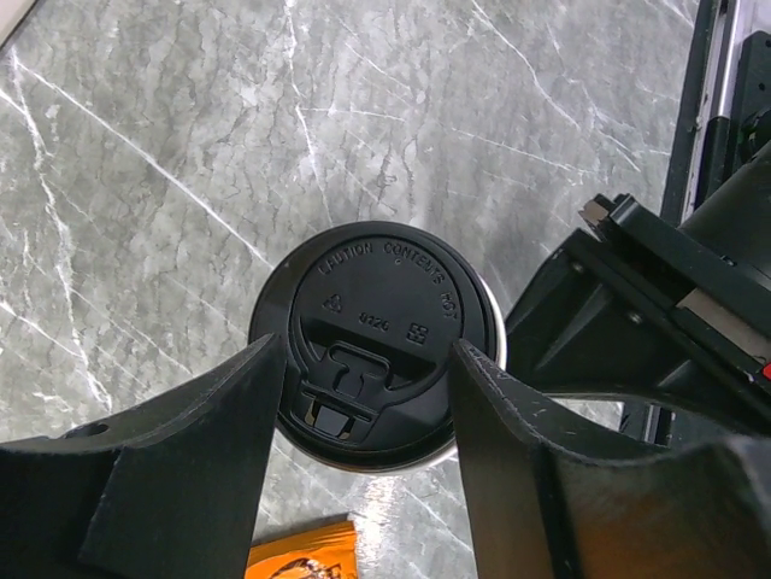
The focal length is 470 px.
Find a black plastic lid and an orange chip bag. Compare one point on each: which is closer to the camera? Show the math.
Black plastic lid: pixel (370, 302), depth ≈ 16.2 cm
Orange chip bag: pixel (322, 554), depth ≈ 24.5 cm
Comparison: 16.2 < 24.5
Closer: black plastic lid
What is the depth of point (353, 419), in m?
0.149
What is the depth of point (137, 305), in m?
0.255
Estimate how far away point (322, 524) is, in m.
0.261
